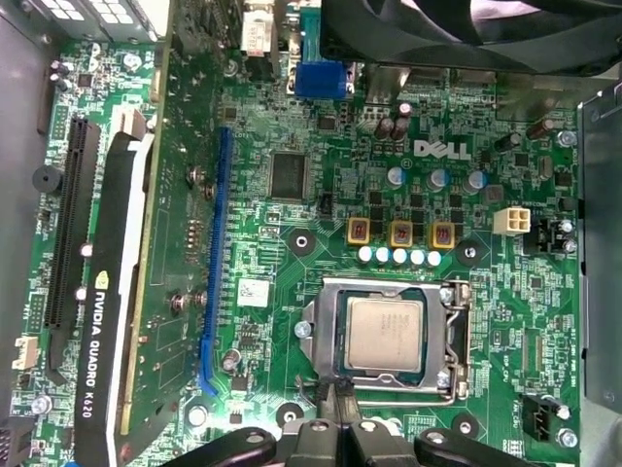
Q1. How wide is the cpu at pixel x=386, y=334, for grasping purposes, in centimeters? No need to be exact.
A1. Around 3 cm.

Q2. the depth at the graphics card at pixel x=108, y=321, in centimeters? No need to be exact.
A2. Around 10 cm.

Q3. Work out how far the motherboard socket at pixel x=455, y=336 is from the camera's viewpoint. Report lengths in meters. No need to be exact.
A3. Around 0.16 m.

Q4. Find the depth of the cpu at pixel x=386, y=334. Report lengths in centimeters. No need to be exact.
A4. Around 16 cm.

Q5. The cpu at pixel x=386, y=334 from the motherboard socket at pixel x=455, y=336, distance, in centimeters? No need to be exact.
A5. Around 3 cm.

